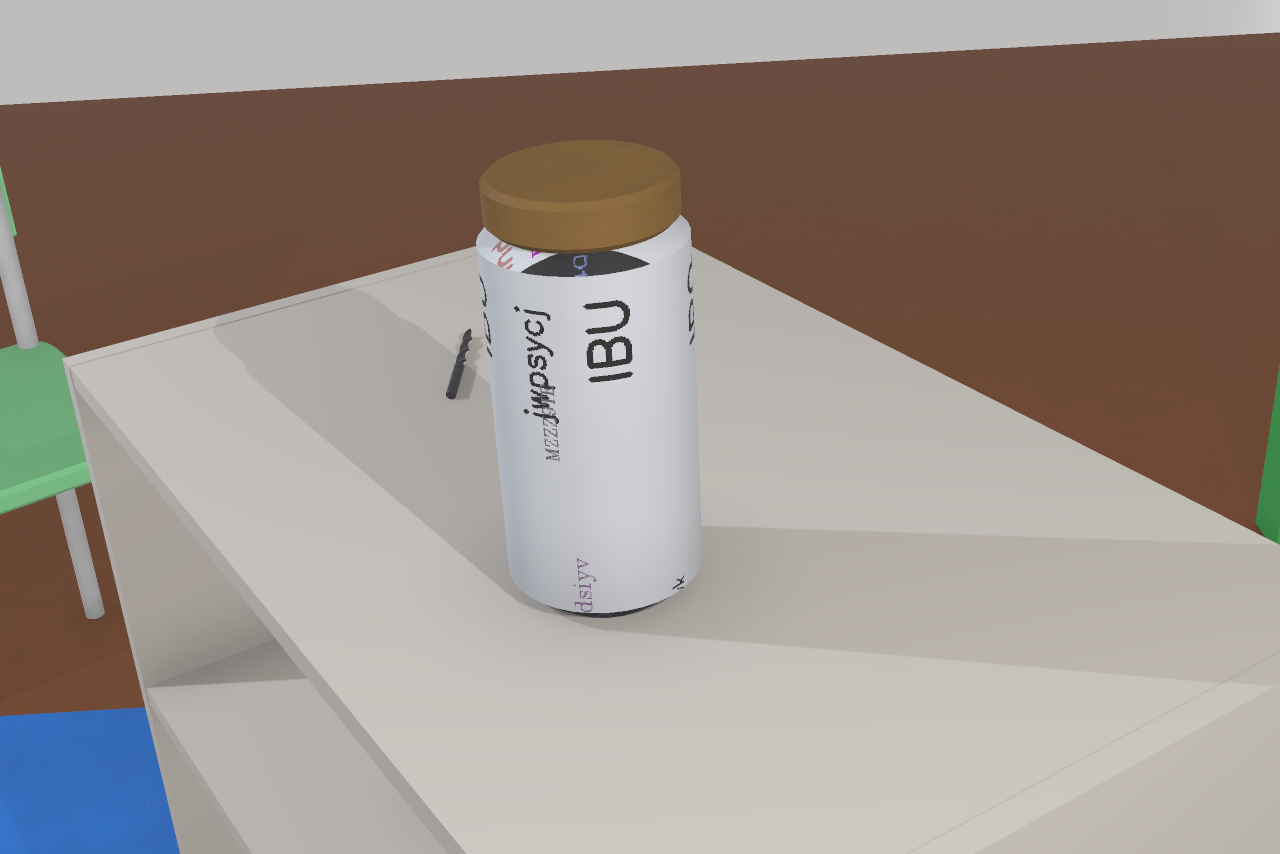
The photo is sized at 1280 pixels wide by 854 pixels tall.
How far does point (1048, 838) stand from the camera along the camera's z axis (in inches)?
16.71

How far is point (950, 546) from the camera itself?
1.753 ft

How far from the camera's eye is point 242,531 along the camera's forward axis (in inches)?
22.22

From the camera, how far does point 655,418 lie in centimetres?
47.5

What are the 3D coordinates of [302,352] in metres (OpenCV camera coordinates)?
(-0.144, -0.032, 0.693)

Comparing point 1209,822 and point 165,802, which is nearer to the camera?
point 1209,822

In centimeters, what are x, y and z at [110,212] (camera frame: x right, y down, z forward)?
(-134.6, -54.5, 412.7)

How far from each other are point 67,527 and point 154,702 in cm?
177.4

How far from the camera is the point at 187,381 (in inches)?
26.49

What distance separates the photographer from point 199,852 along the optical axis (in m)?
0.824

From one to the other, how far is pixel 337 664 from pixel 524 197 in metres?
0.155

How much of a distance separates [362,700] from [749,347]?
0.262 meters

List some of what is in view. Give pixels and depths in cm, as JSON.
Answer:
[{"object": "jar", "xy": [592, 373], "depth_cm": 46.1}]

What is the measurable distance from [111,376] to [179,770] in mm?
224

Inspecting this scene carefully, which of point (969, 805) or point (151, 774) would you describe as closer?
point (969, 805)

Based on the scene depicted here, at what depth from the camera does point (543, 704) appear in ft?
1.543

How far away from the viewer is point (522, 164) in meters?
0.471

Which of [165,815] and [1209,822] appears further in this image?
[165,815]
